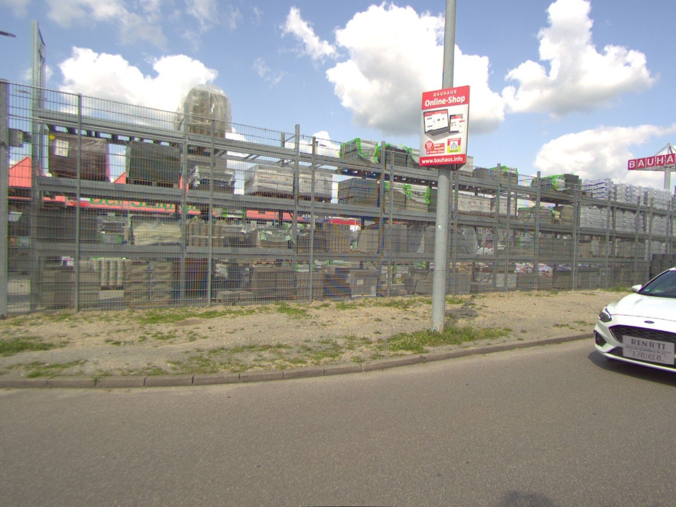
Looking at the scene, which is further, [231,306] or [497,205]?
[497,205]

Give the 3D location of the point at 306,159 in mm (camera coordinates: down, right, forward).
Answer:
(-2298, -801, 10666)

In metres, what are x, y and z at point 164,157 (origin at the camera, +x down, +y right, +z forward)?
(-2.05, -3.87, 9.40)

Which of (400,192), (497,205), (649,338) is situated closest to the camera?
(649,338)

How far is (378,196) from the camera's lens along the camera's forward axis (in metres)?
12.3

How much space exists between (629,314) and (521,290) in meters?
8.95

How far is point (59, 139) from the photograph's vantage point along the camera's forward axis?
28.1 feet

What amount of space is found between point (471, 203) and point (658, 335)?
9.75 meters

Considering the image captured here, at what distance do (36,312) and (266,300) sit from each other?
459 centimetres

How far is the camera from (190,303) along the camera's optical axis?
9305mm

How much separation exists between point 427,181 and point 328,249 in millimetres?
5410

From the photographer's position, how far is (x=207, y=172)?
9.86 meters

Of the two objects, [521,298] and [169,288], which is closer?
[169,288]

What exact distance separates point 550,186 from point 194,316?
14582mm

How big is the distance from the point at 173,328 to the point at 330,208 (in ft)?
18.6

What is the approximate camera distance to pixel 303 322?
25.3ft

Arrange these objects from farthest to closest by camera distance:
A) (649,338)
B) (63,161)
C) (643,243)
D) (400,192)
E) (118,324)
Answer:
(643,243)
(400,192)
(63,161)
(118,324)
(649,338)

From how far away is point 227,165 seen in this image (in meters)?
9.63

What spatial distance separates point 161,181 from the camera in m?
10.00

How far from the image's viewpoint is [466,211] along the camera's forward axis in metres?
14.4

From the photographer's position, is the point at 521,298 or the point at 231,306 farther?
the point at 521,298

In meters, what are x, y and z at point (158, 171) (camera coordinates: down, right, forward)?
(-1.73, -3.96, 9.30)

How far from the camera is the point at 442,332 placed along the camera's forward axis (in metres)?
6.85
